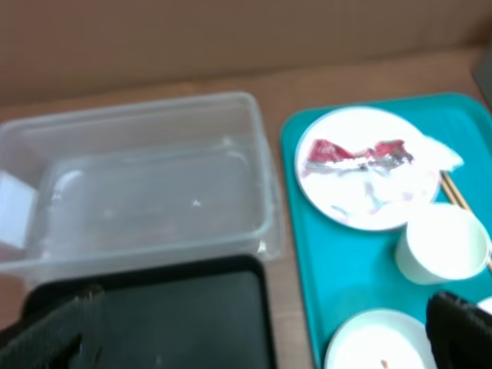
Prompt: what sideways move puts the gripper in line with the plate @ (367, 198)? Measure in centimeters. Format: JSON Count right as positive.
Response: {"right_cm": 12.8}

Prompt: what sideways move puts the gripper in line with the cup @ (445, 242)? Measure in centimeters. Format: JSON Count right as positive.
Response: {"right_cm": 18.1}

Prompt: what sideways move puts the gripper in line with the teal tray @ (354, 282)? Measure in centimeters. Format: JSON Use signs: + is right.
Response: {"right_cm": 10.1}

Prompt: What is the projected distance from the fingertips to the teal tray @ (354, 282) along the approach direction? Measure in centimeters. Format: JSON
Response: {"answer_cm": 23.4}

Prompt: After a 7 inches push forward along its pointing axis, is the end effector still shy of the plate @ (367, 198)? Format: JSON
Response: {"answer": true}

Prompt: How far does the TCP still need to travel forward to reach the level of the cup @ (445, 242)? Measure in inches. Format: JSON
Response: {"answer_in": 8.2}

